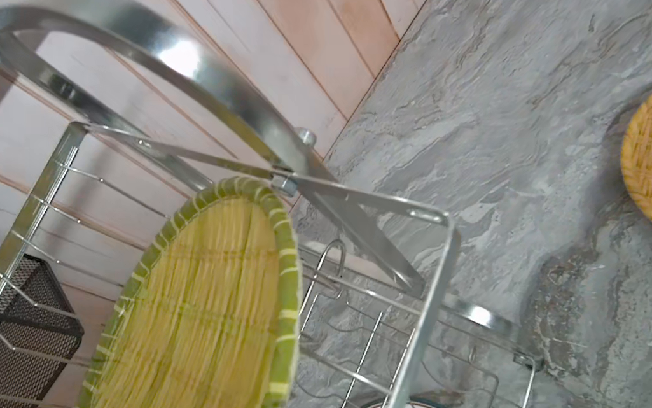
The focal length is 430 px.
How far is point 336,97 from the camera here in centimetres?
59.7

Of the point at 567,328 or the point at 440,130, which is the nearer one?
the point at 567,328

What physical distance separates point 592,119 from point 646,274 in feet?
0.51

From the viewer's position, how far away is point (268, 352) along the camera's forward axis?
0.449 feet

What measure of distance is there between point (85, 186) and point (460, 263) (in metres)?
0.39

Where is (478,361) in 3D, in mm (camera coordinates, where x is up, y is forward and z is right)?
(-143, 407, 145)

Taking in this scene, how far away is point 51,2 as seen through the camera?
0.12 meters

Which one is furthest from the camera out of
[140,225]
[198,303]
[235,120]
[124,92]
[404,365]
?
[140,225]

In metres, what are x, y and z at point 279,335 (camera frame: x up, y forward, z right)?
(-0.038, 0.127, -0.014)

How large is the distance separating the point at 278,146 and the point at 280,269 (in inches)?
1.65

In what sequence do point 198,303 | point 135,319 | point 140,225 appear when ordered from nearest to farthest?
point 198,303
point 135,319
point 140,225

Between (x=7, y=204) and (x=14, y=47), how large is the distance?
22.7cm

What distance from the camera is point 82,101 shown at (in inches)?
9.61

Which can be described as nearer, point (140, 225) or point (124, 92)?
point (124, 92)

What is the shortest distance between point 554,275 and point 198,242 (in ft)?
1.14

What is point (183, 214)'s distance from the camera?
0.718ft

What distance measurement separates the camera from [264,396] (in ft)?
0.40

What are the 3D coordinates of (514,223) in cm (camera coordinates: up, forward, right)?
(-2.1, 44.3, 19.3)

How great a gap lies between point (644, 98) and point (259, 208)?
1.450 feet

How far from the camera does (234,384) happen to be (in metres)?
0.15

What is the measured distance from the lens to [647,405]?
1.109 feet

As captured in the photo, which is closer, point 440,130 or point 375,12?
point 440,130

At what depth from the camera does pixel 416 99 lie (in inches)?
22.13
